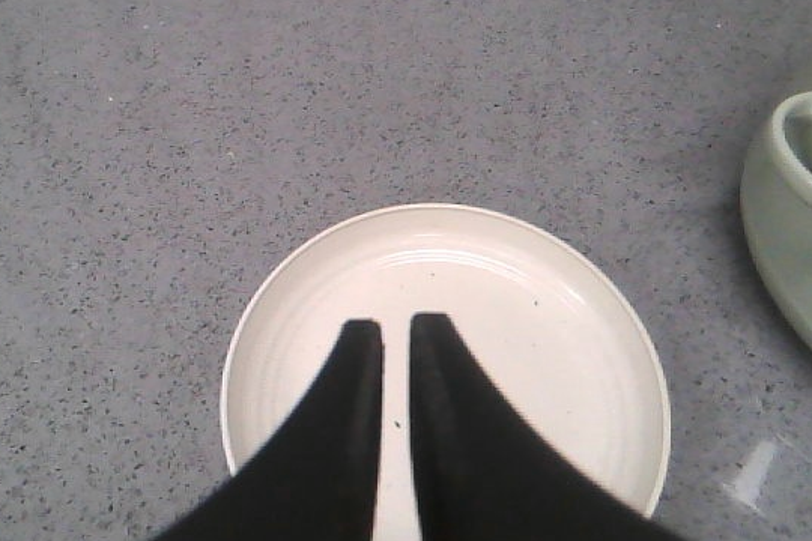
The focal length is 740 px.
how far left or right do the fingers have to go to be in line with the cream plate right: 7.8 cm
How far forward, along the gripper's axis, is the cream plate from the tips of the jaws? 21.5 cm
